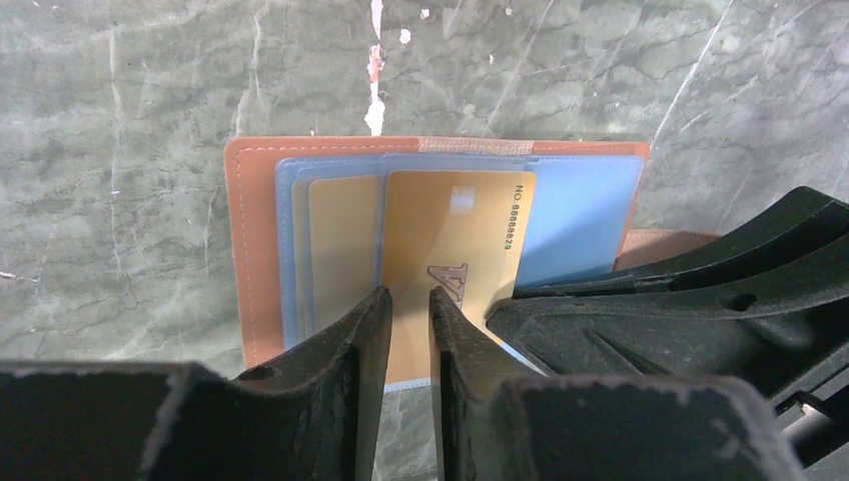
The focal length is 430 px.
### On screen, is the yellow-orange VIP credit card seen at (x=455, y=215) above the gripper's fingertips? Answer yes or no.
Yes

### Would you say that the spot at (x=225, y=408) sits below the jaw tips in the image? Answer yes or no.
Yes

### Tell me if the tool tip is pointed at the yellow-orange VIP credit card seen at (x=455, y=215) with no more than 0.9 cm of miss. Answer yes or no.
No

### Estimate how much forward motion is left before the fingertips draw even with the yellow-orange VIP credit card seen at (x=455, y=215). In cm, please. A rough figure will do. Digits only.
2

